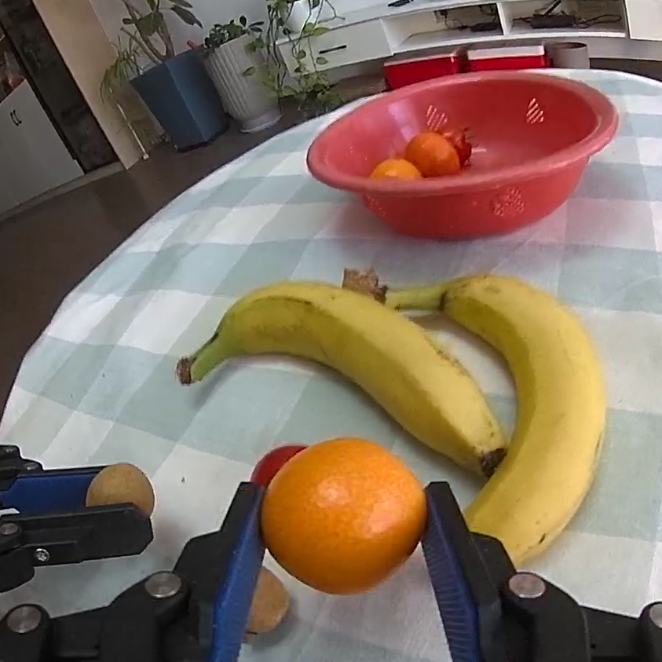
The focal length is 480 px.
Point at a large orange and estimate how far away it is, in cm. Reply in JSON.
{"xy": [346, 510], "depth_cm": 9.9}
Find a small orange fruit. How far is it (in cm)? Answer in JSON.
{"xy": [433, 155], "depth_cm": 28.7}
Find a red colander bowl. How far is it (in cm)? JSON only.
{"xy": [538, 127], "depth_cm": 29.1}
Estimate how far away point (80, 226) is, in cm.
231.6
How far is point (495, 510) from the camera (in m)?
0.133
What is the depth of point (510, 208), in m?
0.226
